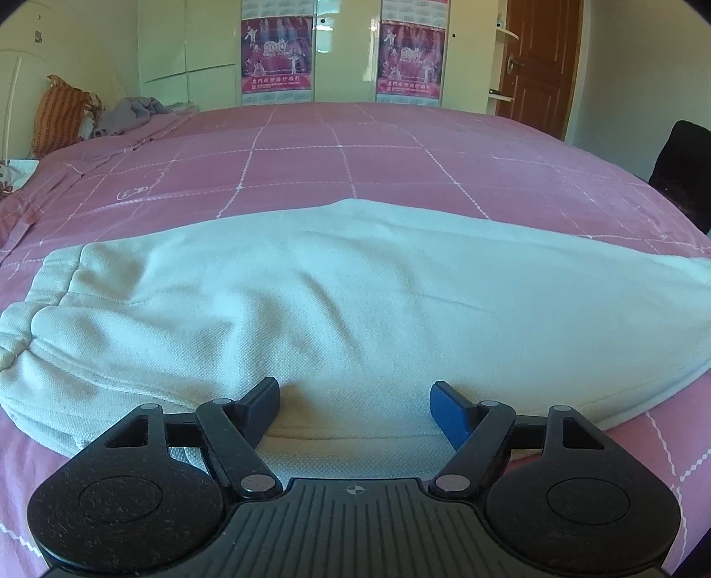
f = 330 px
In this image, the depth of the spot at pixel (492, 175) is roughly 47.9 cm.
From where the picture was taken, the spot at pixel (232, 145) is about 52.9 cm away.
Looking at the spot at pixel (485, 96) and the spot at pixel (333, 232), the one further back is the spot at pixel (485, 96).
Of the spot at pixel (454, 351) and the spot at pixel (572, 125), the shallower in depth is the spot at pixel (454, 351).
From the lens, the spot at pixel (108, 145) is about 57.7 cm away.
The segment joining the spot at pixel (454, 351) and the spot at pixel (485, 96) has a length of 213.7 cm.
The spot at pixel (108, 145) and the spot at pixel (232, 145) sit about 40.1 cm from each other.
